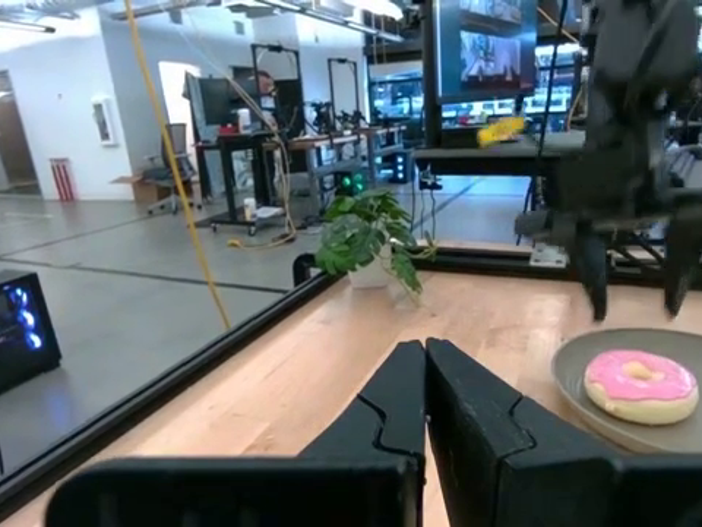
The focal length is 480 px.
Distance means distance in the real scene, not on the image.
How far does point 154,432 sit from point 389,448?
0.433 meters

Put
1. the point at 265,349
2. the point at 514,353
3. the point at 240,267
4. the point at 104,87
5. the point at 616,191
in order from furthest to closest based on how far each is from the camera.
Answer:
the point at 104,87
the point at 240,267
the point at 265,349
the point at 514,353
the point at 616,191

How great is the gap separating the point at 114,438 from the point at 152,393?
53 millimetres

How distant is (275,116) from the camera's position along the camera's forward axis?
440.4 cm

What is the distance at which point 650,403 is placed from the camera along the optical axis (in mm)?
349

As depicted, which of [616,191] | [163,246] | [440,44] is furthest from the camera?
[163,246]

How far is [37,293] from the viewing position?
244.1 cm

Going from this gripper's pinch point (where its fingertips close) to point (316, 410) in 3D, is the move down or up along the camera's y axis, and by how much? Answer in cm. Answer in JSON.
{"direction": "down", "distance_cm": 11.7}

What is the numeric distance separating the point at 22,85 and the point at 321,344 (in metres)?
6.496

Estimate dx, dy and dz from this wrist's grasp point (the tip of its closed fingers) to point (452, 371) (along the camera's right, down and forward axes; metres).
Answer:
(0.003, 0.000, -0.023)

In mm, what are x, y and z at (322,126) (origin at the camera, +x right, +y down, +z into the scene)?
(-274, -1340, 4675)

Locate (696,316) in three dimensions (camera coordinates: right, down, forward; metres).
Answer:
(0.414, 0.064, 0.541)

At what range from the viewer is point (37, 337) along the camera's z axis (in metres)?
2.435

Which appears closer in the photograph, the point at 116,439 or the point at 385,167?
the point at 116,439

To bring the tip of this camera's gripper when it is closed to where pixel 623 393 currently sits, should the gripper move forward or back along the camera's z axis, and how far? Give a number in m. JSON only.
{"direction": "forward", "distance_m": 0.254}

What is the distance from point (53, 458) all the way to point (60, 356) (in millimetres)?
2511

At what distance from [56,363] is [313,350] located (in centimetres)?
249.1

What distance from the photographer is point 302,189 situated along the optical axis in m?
4.850

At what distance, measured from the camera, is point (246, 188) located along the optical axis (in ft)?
16.155

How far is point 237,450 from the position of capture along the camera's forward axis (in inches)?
15.63

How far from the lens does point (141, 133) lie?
571.0 centimetres

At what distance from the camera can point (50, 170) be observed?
225.61 inches

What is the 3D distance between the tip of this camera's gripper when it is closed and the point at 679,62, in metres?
0.307

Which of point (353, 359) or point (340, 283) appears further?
point (340, 283)

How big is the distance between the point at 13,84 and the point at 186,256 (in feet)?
11.616

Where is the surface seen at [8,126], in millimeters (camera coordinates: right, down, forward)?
(-3911, -1562, 5579)

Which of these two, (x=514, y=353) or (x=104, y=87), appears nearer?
(x=514, y=353)
